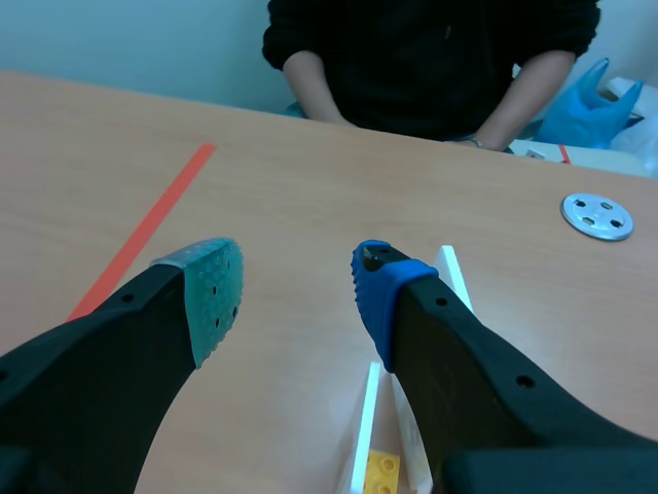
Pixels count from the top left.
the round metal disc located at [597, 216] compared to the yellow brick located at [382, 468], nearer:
The yellow brick.
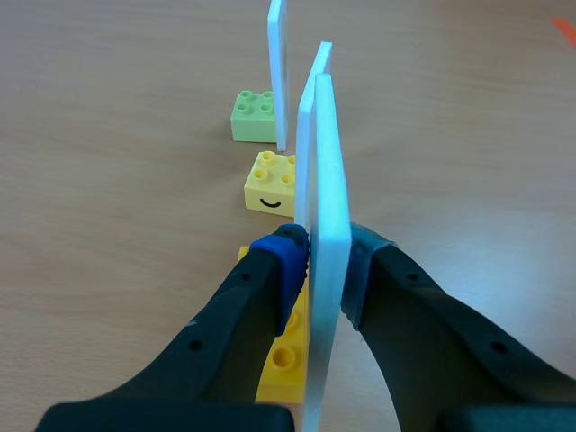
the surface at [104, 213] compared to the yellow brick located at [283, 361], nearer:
The yellow brick located at [283, 361].
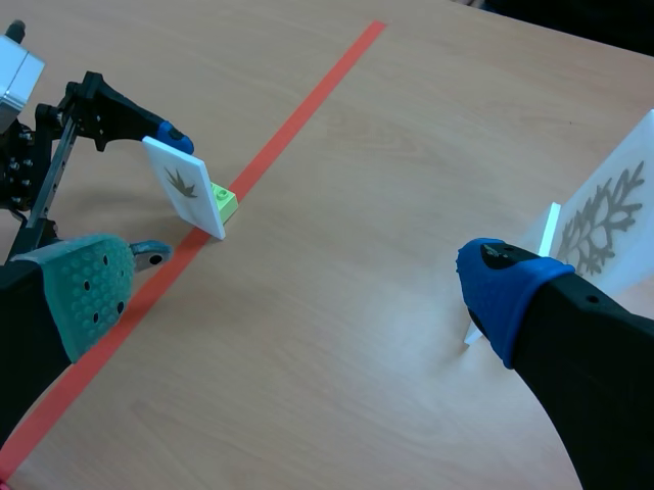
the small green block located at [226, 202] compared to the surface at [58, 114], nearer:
The surface at [58, 114].
